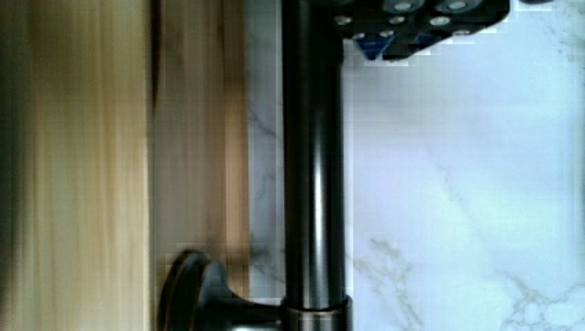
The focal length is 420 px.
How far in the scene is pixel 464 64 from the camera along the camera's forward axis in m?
0.26

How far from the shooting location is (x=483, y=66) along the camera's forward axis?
254 millimetres

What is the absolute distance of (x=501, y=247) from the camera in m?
0.26
